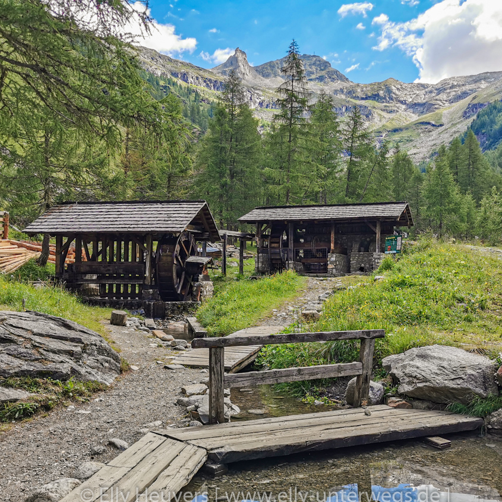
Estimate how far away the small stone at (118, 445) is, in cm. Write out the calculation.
Opposite edges: (108, 439), (128, 447)
Physical span ~ 26.3 cm
Apparent span = sqrt((128 - 108)**2 + (447 - 439)**2) = 22 px
Focal length ~ 390 px
Depth = focal length * physical span / apparent span = 390 * 26.3 / 22 = 466.2 cm
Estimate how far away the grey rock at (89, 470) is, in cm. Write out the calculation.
Opposite edges: (72, 476), (103, 464)
Physical span ~ 36.0 cm
Apparent span = sqrt((103 - 72)**2 + (476 - 464)**2) = 33 px
Depth = focal length * physical span / apparent span = 390 * 36.0 / 33 = 425.5 cm
